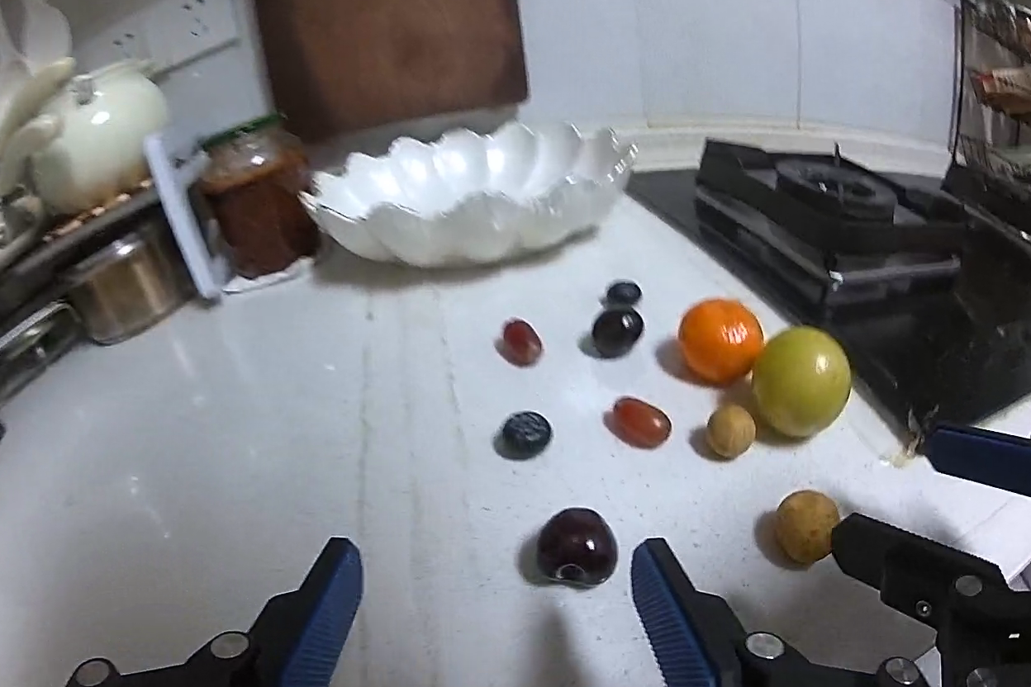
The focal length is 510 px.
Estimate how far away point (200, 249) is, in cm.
36.0
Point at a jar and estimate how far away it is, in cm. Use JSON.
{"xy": [255, 176], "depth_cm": 35.7}
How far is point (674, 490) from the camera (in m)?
0.197
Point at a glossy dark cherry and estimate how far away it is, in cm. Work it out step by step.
Location: (577, 545)
Opposite edges: (537, 547), (617, 547)
Size in pixels = 617 - 537 = 80 px
Physical size ≈ 2.7 cm
Depth = focal length × physical size / size in pixels = 510 × 2.7 / 80 = 17.2 cm
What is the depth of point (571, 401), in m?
0.246
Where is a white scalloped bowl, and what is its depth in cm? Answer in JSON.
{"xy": [490, 220], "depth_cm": 30.5}
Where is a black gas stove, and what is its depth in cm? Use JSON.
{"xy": [824, 232], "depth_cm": 28.1}
